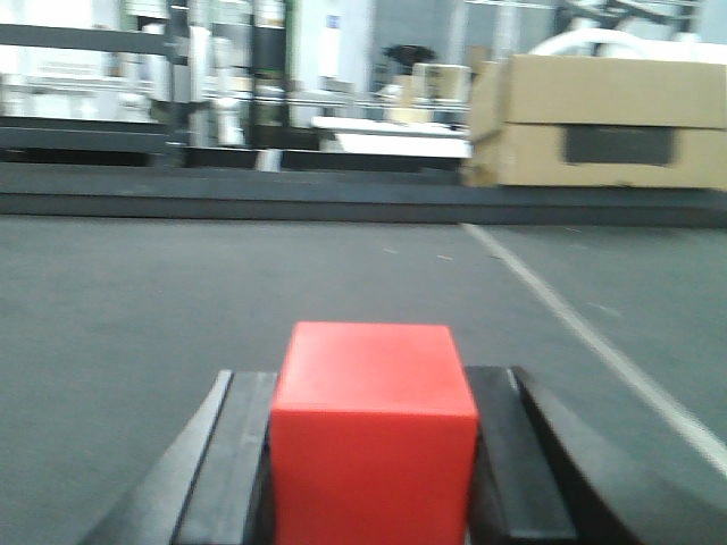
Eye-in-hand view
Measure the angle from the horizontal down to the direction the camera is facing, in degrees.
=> 21
